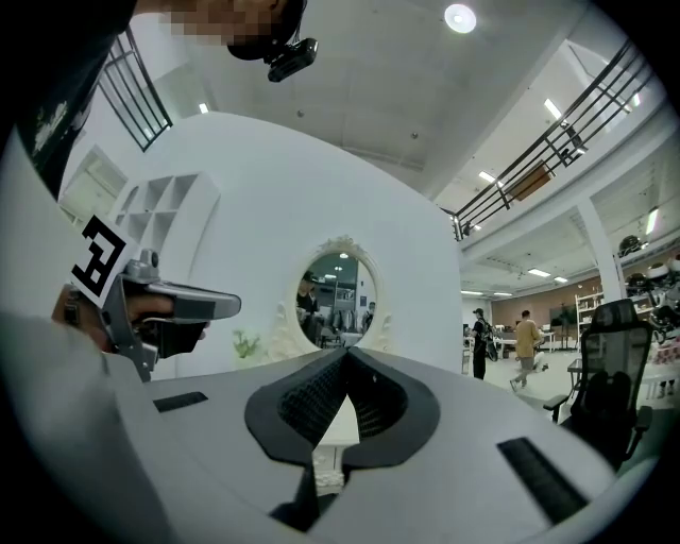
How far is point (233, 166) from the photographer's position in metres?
1.026

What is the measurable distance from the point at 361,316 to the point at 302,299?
0.344 metres

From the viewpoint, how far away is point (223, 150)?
1.064 meters

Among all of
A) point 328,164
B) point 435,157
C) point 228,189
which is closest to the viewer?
point 228,189

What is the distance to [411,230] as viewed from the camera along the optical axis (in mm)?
1074

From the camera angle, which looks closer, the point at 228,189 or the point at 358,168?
the point at 228,189

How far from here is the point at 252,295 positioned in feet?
2.567

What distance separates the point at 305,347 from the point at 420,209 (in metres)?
1.253

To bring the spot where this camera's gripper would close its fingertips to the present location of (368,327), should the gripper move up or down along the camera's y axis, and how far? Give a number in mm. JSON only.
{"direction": "down", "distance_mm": 271}

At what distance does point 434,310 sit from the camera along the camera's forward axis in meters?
0.932

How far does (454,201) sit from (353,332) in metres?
5.854

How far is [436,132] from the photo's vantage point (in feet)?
10.290

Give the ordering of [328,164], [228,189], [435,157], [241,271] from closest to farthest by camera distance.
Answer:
[241,271]
[228,189]
[328,164]
[435,157]

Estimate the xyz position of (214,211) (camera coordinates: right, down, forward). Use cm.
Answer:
(-91.5, -41.3, 91.8)

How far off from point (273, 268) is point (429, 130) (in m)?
5.112

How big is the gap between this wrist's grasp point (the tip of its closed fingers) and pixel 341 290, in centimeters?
80.0

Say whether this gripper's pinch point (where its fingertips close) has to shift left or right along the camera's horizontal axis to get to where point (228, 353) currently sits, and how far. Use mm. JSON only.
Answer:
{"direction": "left", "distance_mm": 568}

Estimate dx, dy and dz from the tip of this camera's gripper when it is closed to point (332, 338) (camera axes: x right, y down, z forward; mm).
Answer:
(-55, 315, 717)

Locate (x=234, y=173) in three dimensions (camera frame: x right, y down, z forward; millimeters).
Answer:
(-859, -760, 1006)

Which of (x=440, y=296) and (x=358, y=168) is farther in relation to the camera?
(x=358, y=168)

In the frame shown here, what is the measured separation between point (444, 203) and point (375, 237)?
17.620 feet

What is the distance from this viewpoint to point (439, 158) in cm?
365.4

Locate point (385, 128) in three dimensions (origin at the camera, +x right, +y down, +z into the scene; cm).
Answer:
(111.5, -381.1, 339.0)

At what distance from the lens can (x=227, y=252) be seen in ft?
2.735

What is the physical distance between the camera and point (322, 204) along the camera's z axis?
3.311 ft

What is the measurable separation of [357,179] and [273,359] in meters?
1.313
